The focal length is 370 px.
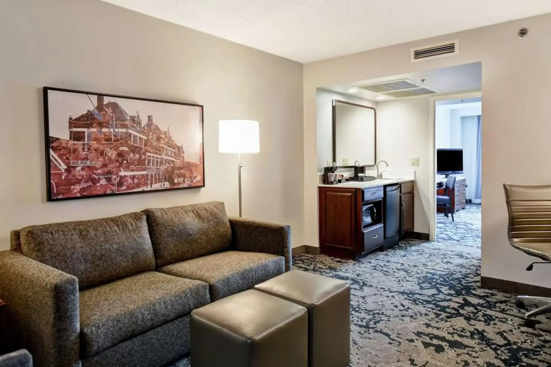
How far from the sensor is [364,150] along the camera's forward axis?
5657 millimetres

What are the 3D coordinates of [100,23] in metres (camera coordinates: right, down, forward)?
(-1.33, -1.22, 2.77)

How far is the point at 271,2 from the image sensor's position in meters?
2.86

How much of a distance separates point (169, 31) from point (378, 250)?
3.58 m

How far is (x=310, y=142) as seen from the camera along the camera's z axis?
480 cm

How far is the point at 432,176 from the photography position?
5.46 meters

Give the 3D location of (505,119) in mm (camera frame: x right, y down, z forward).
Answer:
(2109, -594, 3425)

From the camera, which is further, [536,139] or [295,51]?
[295,51]

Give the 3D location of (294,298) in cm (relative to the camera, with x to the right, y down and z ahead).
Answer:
(10, 62, 205)

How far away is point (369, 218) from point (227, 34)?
2766mm

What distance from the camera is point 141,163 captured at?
9.94 ft

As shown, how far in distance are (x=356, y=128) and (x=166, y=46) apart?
10.3 ft

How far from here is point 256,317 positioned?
5.89ft

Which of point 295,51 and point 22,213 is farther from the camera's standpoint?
point 295,51

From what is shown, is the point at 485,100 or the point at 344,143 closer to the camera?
the point at 485,100

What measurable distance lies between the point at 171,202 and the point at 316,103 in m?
2.35

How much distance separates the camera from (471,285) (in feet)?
11.9

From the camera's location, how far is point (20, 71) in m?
2.39

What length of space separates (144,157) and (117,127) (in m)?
0.32

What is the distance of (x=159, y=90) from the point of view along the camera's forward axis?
3.20 m

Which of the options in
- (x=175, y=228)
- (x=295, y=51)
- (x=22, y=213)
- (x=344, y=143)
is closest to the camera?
(x=22, y=213)

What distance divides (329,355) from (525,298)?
6.91ft

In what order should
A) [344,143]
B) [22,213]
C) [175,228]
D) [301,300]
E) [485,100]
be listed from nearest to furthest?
[301,300], [22,213], [175,228], [485,100], [344,143]
